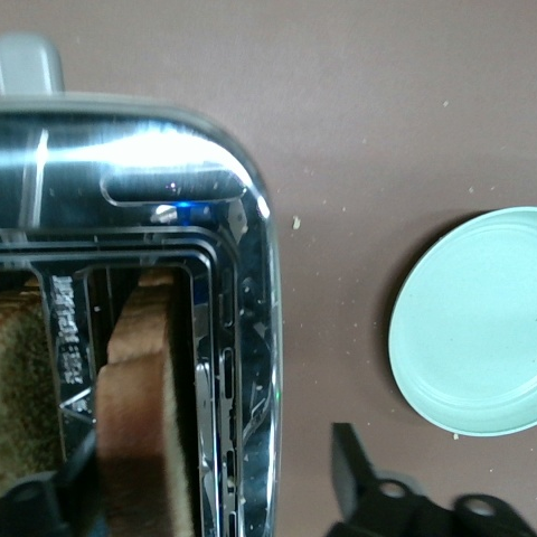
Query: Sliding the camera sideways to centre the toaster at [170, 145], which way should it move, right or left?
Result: Left
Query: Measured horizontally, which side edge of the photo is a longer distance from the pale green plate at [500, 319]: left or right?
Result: Left
